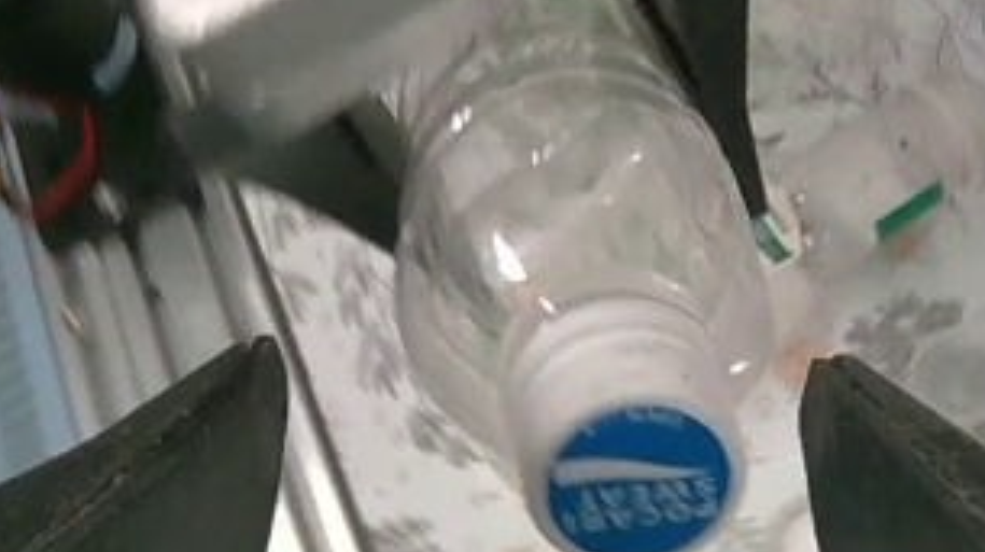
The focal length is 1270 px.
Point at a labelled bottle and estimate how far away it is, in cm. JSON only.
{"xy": [582, 276], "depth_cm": 18.2}
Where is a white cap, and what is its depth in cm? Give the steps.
Location: (624, 437)
Edge pixels: (514, 456), (732, 408)
Size in pixels = √((732 − 514)² + (456 − 408)²) = 223 px
Physical size ≈ 2.8 cm
Depth = focal length × physical size / size in pixels = 1270 × 2.8 / 223 = 15.9 cm
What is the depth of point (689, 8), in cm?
24.2
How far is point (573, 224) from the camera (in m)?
0.189
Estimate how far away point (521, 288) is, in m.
0.184
